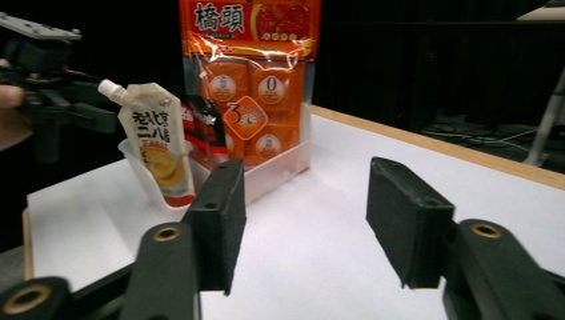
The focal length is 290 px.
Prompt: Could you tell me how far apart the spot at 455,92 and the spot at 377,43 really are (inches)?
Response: 31.7 in.

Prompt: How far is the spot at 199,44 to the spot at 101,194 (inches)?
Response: 10.5 in.

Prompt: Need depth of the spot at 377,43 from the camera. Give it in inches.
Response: 61.4 in.

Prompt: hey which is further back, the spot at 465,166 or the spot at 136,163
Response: The spot at 465,166.

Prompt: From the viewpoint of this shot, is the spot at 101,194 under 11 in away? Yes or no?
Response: No.

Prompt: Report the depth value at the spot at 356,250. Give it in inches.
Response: 11.7 in.

